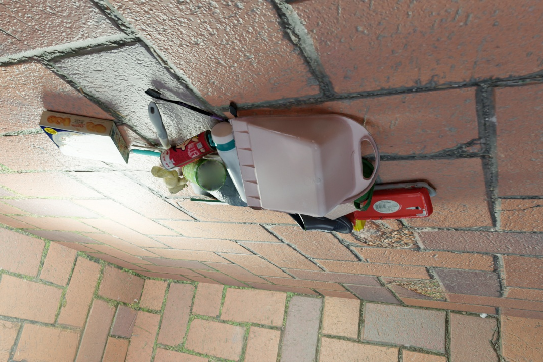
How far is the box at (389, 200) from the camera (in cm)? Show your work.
Endpoints: (353, 212), (433, 210)
Physical span: about 20.3 cm
Span in the image = sqrt((433 - 353)^2 + (212 - 210)^2) = 80 px
Focal length: about 460 px
Depth = focal length * physical span / span in the image = 460 * 20.3 / 80 = 116.7 cm
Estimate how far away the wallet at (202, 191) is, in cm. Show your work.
Endpoints: (189, 182), (215, 198)
Physical span: about 9.0 cm
Span in the image = sqrt((215 - 189)^2 + (198 - 182)^2) = 31 px
Depth = focal length * physical span / span in the image = 460 * 9.0 / 31 = 133.5 cm
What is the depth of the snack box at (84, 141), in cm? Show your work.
Endpoints: (40, 127), (125, 141)
Physical span: about 22.0 cm
Span in the image = sqrt((125 - 40)^2 + (141 - 127)^2) = 86 px
Depth = focal length * physical span / span in the image = 460 * 22.0 / 86 = 117.7 cm
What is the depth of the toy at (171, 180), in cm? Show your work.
Endpoints: (154, 166), (179, 191)
Physical span: about 10.3 cm
Span in the image = sqrt((179 - 154)^2 + (191 - 166)^2) = 35 px
Depth = focal length * physical span / span in the image = 460 * 10.3 / 35 = 135.4 cm
